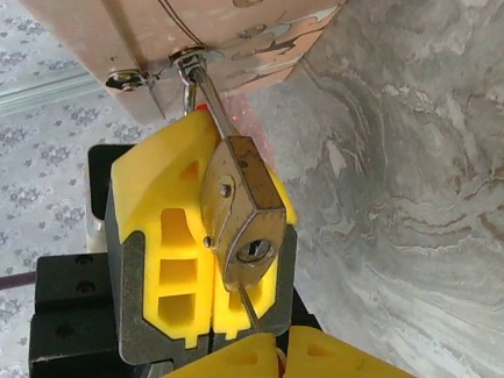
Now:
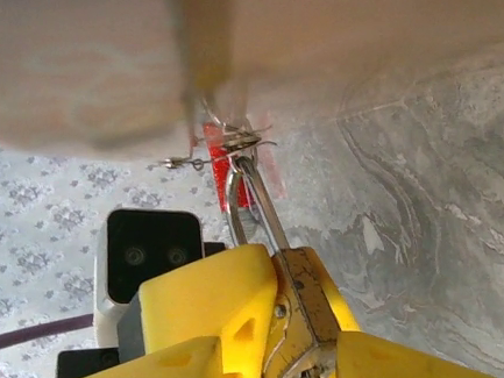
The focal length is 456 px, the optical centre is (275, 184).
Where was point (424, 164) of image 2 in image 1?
[361, 56]
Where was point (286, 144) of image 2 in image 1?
[262, 100]
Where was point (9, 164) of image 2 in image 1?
[8, 169]
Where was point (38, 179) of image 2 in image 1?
[37, 181]
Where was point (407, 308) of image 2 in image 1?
[372, 216]
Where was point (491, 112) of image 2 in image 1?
out of view
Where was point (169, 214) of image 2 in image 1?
hidden
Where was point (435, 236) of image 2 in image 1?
[380, 126]
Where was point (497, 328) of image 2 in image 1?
[436, 192]
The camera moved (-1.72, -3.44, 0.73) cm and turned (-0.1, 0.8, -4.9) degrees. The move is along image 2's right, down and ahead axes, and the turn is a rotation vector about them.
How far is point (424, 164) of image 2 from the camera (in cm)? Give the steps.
Match in image 1: (361, 56)
Lens distortion: small
Corrected for the turn = (361, 56) rotated by (0.1, -0.8, 4.9) degrees = (365, 63)
Shift in y = 63 - 164 = -101 px
Pixels from centre = 63 - 184 = -121 px
Depth = (focal length * move down - pixels from centre * move ahead) / shift = (456 * (-3.44) - (-121) * 0.73) / (-101) = (-1568.64 - (-88.33)) / (-101) = -1480.31 / (-101) = 14.7 cm
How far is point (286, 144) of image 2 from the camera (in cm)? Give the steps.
Match in image 1: (262, 100)
Lens distortion: small
Corrected for the turn = (262, 100) rotated by (0.1, -0.8, 4.9) degrees = (263, 98)
Shift in y = 98 - 144 = -46 px
Pixels from centre = 98 - 184 = -86 px
Depth = (focal length * move down - pixels from centre * move ahead) / shift = (456 * (-3.44) - (-86) * 0.73) / (-46) = (-1568.64 - (-62.78)) / (-46) = -1505.86 / (-46) = 32.7 cm
